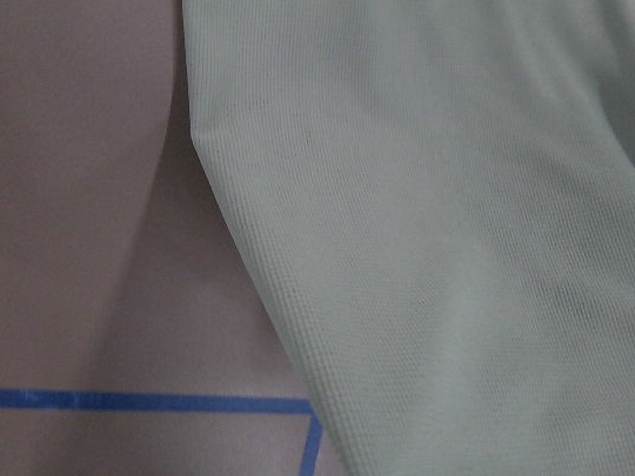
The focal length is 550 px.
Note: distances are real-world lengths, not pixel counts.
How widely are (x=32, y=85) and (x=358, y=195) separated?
6.32 inches

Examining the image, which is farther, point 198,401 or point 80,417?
point 198,401

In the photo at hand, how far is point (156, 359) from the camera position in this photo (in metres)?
0.290

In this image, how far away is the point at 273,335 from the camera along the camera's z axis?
314 millimetres

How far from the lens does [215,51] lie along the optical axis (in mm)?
284

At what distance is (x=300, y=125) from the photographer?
0.286 metres

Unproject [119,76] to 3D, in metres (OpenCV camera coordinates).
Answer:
(-0.096, -0.078, 0.270)

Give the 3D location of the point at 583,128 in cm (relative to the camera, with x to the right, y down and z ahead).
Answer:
(16.9, -6.9, 34.1)

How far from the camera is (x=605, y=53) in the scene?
0.365 meters

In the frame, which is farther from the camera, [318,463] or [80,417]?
[318,463]

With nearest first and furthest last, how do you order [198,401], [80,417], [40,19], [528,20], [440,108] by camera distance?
1. [40,19]
2. [80,417]
3. [198,401]
4. [440,108]
5. [528,20]

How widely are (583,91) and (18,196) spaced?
13.25 inches

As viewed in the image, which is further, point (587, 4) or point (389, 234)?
point (587, 4)

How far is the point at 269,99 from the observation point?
28.6 cm

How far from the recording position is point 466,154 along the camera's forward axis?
0.321 meters

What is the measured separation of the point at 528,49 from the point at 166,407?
1.016 ft

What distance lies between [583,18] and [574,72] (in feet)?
0.124

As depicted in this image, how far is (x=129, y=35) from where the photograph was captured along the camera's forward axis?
0.269m

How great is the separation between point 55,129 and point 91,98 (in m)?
0.022

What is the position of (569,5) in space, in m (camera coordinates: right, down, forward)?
(0.168, -0.155, 0.358)

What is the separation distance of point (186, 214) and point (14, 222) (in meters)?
0.077

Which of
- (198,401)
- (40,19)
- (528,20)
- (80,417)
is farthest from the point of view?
(528,20)

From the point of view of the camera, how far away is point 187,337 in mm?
295
